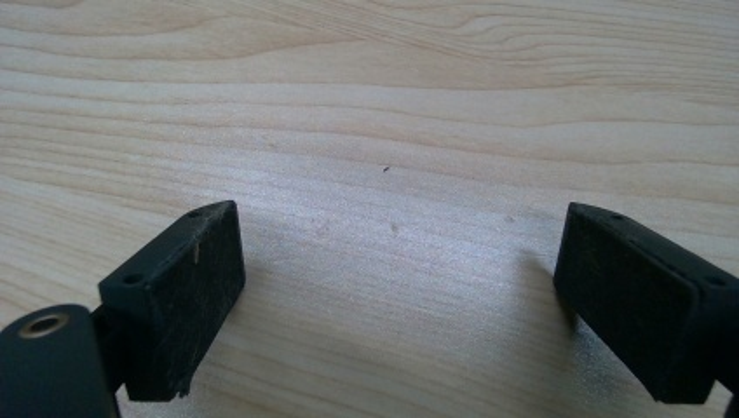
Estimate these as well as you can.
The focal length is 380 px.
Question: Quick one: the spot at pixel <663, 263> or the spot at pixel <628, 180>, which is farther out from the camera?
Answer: the spot at pixel <628, 180>

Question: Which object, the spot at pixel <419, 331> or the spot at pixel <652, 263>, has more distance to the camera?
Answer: the spot at pixel <419, 331>

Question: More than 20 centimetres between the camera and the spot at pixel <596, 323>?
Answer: no

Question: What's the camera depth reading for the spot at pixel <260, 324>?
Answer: roughly 9.4 centimetres

